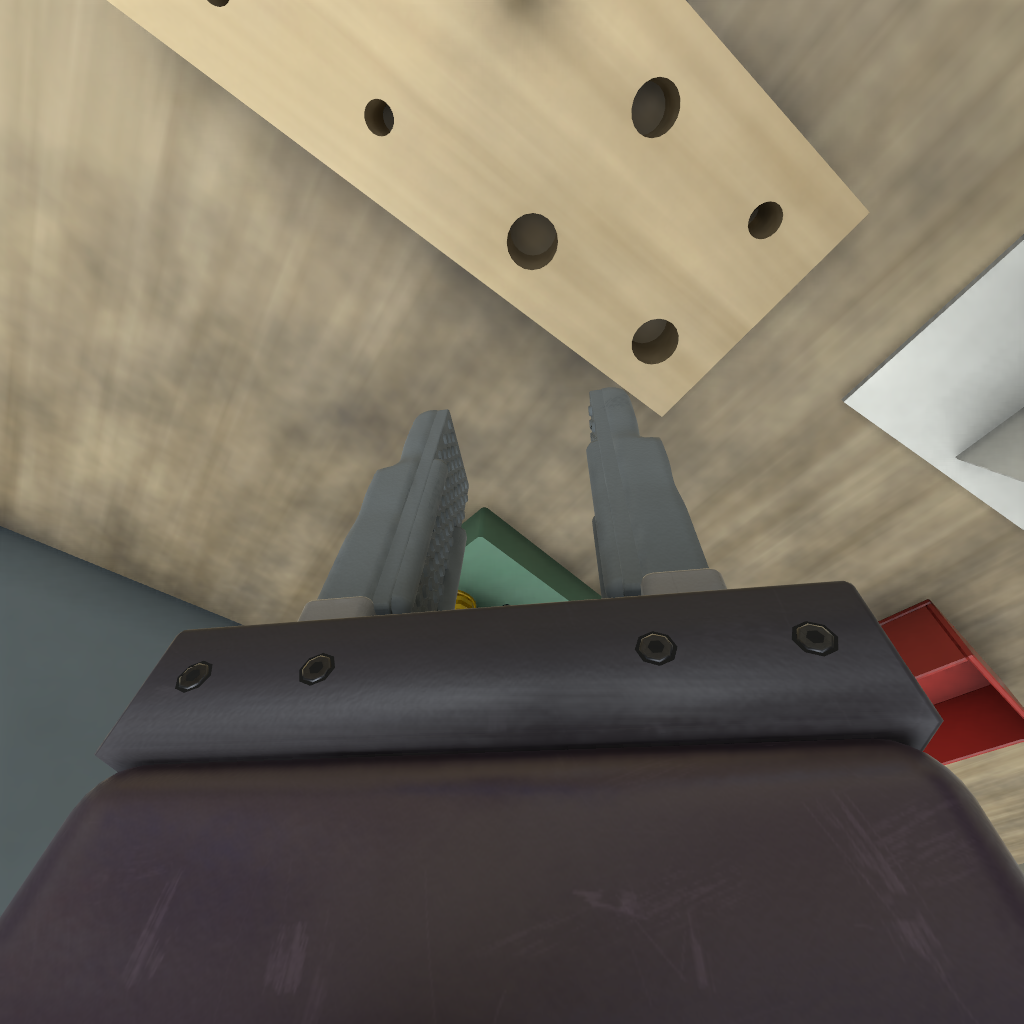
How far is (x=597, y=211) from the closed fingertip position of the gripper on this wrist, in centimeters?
11.3

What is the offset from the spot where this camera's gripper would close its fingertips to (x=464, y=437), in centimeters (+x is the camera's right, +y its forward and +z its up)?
(-3.2, 15.2, 2.4)

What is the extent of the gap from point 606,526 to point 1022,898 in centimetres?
6.6

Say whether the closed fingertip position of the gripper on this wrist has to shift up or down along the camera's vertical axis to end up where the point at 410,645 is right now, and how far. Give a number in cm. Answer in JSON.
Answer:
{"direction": "down", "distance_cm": 3.9}

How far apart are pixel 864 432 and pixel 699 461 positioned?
9.1 centimetres

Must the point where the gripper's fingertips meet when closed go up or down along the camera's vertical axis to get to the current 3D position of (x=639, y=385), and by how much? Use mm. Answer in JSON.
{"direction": "up", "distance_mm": 40}

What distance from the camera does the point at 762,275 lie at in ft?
0.696

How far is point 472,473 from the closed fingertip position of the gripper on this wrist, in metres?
0.170

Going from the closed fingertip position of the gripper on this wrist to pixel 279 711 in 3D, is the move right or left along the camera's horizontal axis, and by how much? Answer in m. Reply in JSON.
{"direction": "left", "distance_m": 0.032}

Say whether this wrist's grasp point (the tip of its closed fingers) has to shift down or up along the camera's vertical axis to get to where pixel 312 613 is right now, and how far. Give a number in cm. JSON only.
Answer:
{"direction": "down", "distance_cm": 3.8}

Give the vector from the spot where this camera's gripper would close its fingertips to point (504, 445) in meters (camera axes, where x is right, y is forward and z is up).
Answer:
(-0.008, 0.154, 0.019)

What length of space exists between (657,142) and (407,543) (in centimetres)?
18.2

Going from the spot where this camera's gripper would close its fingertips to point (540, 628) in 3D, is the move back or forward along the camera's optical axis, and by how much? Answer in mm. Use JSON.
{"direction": "back", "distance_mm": 87}

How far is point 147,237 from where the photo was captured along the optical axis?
0.244 m

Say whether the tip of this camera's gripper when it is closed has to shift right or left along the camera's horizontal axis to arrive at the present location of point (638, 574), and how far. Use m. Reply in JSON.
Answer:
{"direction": "right", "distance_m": 0.017}

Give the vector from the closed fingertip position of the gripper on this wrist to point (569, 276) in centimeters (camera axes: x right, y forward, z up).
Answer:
(2.1, 6.4, 7.9)

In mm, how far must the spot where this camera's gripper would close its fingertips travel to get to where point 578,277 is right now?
104

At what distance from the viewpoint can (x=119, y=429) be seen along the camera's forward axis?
31.2 cm

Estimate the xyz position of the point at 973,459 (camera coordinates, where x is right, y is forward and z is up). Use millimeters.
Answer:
(259, 284, 29)

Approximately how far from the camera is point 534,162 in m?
0.192
